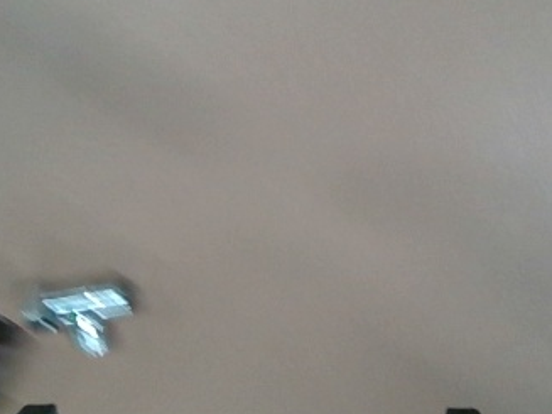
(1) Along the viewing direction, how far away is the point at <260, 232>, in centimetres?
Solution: 36.7cm
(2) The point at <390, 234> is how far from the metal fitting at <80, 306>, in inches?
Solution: 7.0in
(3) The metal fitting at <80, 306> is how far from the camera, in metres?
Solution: 0.369m
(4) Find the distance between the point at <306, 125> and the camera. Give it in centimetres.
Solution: 35.0cm
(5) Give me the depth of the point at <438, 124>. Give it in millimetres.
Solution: 345mm
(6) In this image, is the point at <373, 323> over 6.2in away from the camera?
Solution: yep
